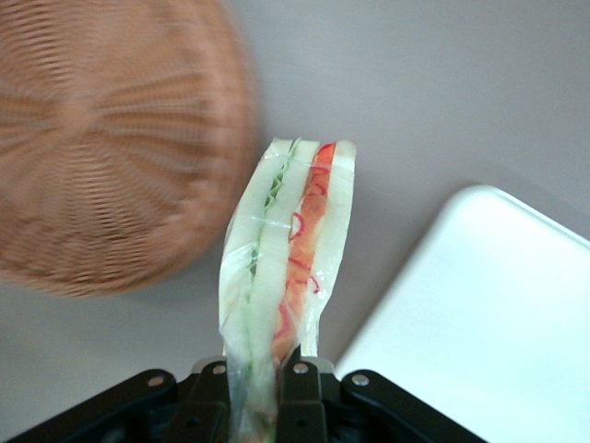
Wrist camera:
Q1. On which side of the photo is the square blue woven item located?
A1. The woven item is round and brown rather than square and blue, and it is on the left side of the photo.

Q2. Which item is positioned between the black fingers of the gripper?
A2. A wrapped sandwich.

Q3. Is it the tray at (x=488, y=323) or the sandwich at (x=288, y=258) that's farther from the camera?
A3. the tray

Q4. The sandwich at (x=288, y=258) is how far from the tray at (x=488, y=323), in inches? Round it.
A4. 12 inches

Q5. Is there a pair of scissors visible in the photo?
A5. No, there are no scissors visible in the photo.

